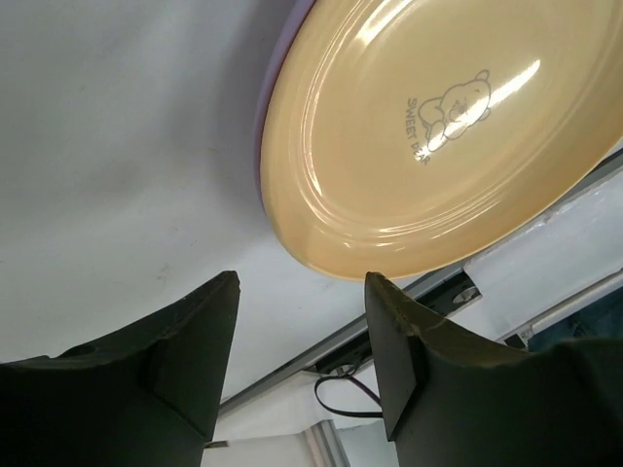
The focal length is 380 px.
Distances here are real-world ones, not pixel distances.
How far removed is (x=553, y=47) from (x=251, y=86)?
13.6cm

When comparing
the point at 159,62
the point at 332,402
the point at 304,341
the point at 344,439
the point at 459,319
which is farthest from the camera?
the point at 344,439

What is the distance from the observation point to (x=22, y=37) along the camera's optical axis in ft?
0.35

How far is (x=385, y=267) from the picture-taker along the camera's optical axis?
0.23 meters

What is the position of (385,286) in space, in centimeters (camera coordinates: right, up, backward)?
(2.3, -1.5, -12.3)

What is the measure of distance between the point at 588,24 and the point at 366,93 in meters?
0.10

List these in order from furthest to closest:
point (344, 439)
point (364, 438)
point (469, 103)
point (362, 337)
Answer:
1. point (364, 438)
2. point (344, 439)
3. point (362, 337)
4. point (469, 103)

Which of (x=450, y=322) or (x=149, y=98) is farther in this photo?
(x=149, y=98)

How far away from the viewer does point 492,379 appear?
4.4 cm

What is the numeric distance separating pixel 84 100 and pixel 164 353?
0.318 feet

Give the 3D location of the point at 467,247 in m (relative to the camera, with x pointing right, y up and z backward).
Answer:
(0.097, -0.005, -0.240)

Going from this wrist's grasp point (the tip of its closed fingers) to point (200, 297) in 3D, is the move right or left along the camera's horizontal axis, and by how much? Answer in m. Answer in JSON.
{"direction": "left", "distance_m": 0.028}

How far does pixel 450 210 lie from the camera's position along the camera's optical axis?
231 millimetres

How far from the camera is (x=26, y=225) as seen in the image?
0.15m

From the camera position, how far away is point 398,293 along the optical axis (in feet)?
0.38

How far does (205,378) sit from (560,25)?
0.640 feet

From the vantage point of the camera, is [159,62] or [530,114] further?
[530,114]

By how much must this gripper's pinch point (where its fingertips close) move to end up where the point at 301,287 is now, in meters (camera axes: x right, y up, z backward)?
(-0.004, -0.020, -0.134)

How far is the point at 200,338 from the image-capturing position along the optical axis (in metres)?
0.10

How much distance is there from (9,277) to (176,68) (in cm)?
12.8

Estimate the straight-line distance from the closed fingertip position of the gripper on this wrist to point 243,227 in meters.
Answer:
0.07

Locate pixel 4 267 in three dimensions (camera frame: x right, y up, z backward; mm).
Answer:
(-138, -13, -168)

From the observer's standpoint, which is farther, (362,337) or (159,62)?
(362,337)

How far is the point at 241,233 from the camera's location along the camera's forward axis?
0.21m

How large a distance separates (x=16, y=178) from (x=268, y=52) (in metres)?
0.10

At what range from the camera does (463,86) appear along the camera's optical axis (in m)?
0.17

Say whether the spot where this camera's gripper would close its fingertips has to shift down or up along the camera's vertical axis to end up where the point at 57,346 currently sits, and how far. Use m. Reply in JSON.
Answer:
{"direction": "down", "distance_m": 0.049}
